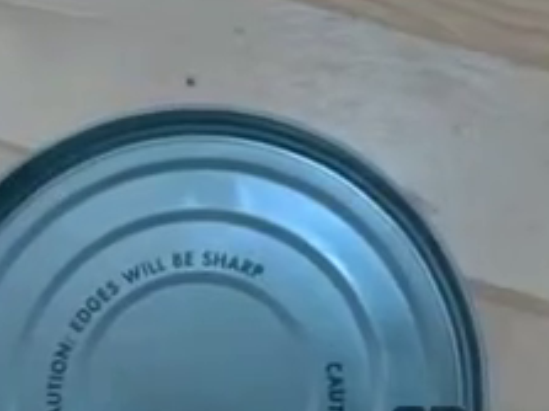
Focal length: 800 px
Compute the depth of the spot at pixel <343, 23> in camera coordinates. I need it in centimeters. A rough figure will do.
about 16 cm
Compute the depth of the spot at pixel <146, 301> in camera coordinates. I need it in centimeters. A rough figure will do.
about 12 cm
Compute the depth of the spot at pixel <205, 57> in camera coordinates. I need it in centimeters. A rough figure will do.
about 16 cm
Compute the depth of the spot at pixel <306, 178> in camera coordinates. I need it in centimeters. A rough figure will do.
about 12 cm
